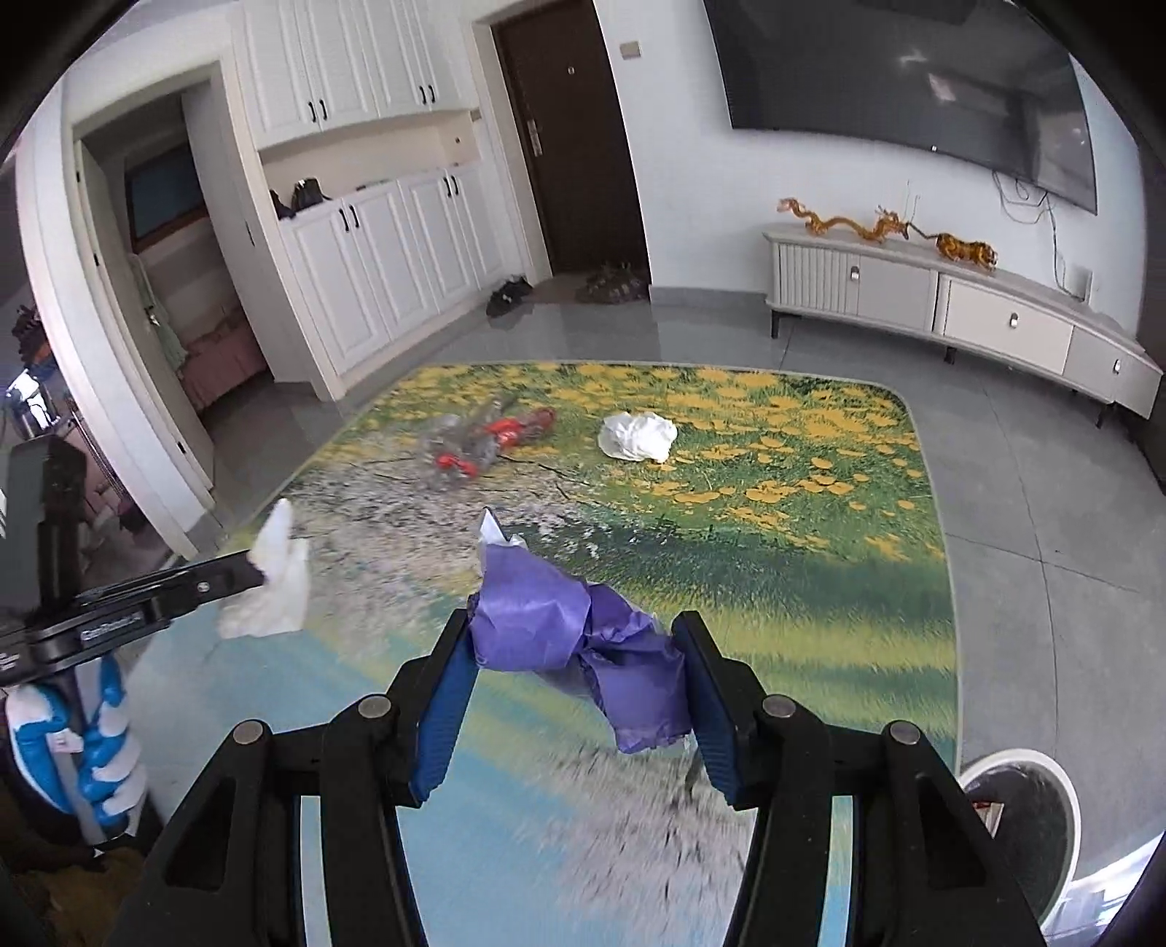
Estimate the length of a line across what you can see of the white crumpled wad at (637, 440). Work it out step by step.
True size ≈ 3.5 cm
Opposite edges: (636, 461), (639, 412)
Apparent size = sqrt((639 - 636)^2 + (461 - 412)^2) = 49 px
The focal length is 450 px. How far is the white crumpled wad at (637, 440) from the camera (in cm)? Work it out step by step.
Depth = focal length * true size / apparent size = 450 * 3.5 / 49 = 32.1 cm
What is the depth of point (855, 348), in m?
1.328
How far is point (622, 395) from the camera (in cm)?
40.6
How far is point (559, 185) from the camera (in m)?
2.270
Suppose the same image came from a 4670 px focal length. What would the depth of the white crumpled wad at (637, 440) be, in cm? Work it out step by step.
Depth = focal length * true size / apparent size = 4670 * 3.5 / 49 = 333.6 cm
